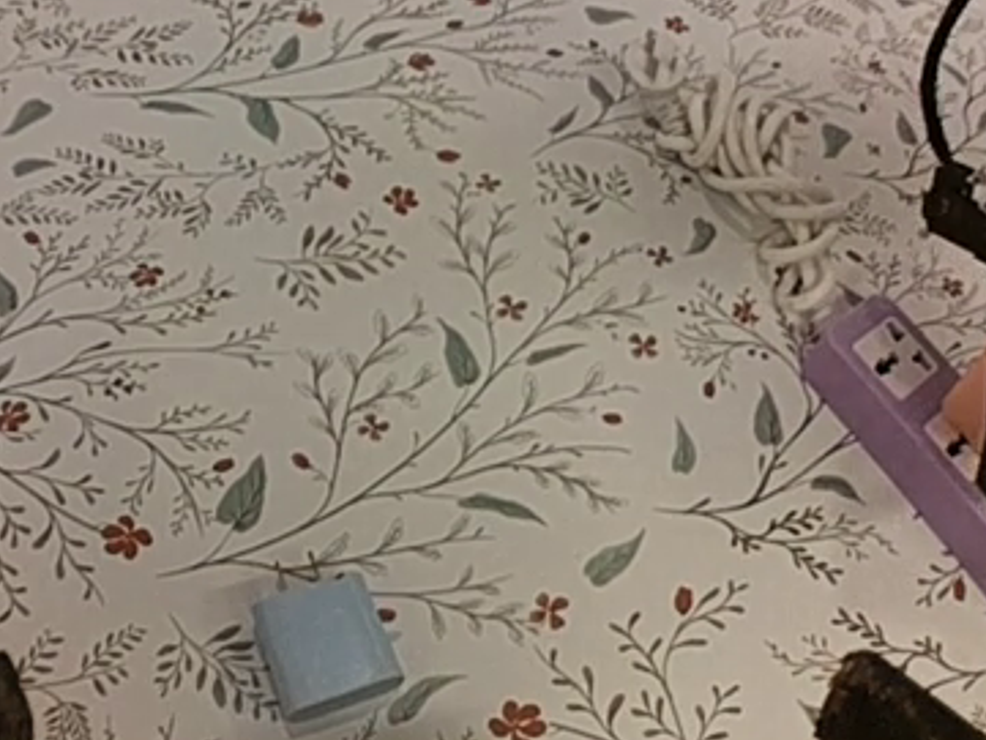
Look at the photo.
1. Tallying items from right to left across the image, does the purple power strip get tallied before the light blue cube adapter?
Yes
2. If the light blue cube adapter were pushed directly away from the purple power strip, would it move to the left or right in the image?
Left
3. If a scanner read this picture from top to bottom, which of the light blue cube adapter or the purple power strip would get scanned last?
The light blue cube adapter
